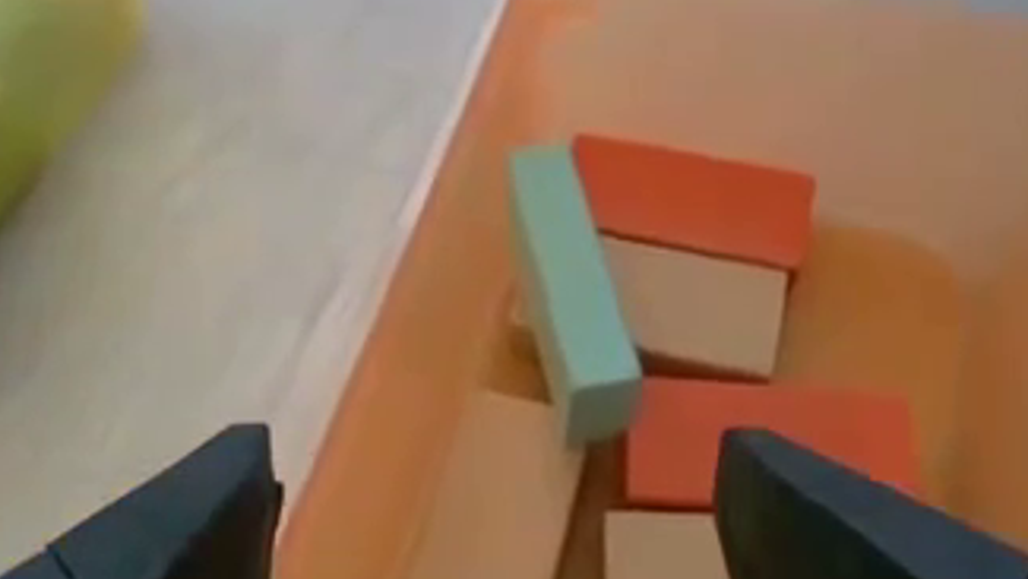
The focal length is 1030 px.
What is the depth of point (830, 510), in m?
0.082
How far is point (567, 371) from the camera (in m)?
0.203
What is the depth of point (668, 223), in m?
0.248
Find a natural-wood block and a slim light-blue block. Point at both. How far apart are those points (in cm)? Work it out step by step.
Natural-wood block: at (485, 558), depth ≈ 21.3 cm
Slim light-blue block: at (593, 368), depth ≈ 20.1 cm
Difference across the image ≈ 4.5 cm
Depth difference = 21.3 - 20.1 = 1.2 cm
Straight-line distance = √(difference across the image² + depth difference²) = √(4.5² + 1.2²) = 4.7 cm
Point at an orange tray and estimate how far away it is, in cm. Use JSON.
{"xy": [966, 118], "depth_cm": 22.4}
